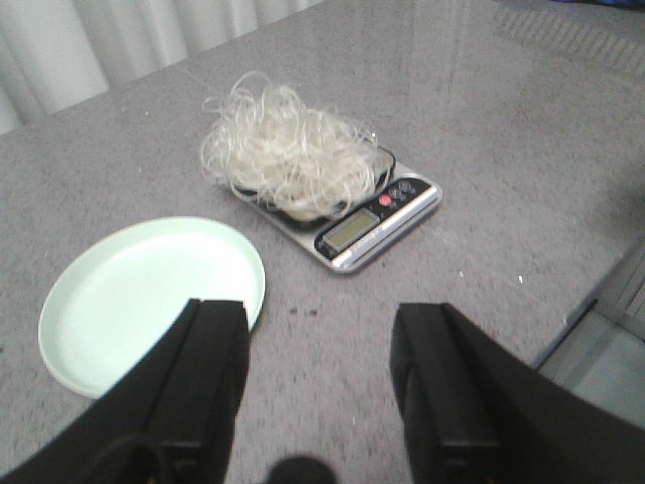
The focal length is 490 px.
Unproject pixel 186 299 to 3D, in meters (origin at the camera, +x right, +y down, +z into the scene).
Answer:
(-0.116, 0.069, 0.423)

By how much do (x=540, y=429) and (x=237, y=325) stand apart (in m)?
0.06

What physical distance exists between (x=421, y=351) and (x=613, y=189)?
49.3cm

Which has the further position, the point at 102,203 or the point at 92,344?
the point at 102,203

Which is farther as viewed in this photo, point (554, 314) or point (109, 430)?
point (554, 314)

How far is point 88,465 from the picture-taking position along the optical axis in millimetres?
65

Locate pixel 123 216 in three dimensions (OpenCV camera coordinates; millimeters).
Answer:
(-208, -3, 517)

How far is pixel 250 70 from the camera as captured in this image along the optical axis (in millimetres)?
729

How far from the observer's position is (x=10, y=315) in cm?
43.6

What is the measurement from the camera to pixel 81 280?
0.44 metres

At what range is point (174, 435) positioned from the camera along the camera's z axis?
74 mm

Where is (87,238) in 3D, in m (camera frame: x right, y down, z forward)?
(-0.236, 0.019, 0.497)

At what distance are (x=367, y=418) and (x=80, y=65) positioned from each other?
594 mm

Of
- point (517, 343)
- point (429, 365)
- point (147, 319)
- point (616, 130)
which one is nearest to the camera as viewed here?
point (429, 365)

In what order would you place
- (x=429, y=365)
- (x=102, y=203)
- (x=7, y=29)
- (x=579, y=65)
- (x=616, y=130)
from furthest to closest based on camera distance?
(x=579, y=65) → (x=7, y=29) → (x=616, y=130) → (x=102, y=203) → (x=429, y=365)

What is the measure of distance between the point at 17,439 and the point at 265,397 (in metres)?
0.18

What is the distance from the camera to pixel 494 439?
78 millimetres

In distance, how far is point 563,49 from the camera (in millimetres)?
712

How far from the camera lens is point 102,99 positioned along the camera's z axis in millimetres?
693

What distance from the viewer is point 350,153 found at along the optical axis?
1.505 ft

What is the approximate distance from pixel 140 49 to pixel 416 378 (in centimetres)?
75.5

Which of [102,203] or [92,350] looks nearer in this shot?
[92,350]

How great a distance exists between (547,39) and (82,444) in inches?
32.05
